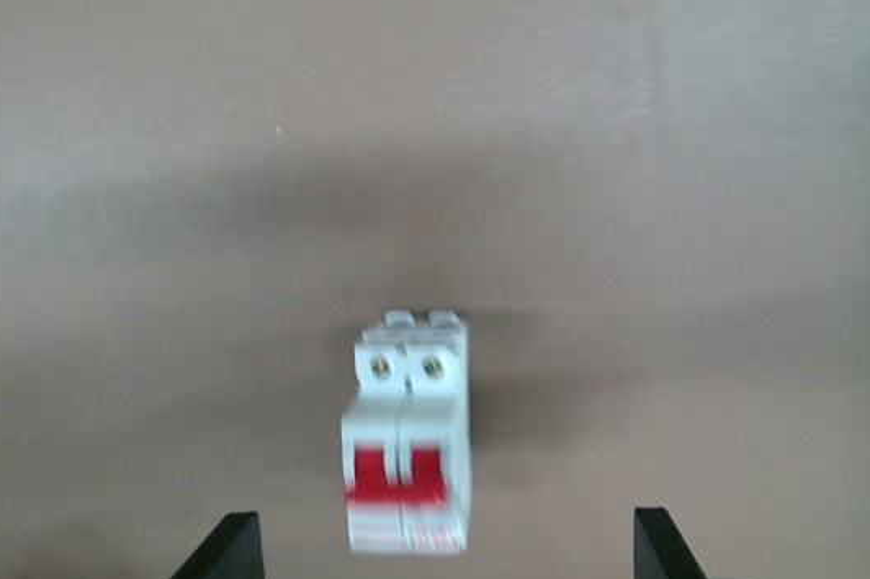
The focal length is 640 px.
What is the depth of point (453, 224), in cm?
24.3
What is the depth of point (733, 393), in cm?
25.6
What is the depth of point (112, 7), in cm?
22.7
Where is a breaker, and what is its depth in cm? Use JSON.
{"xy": [404, 427], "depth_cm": 19.6}
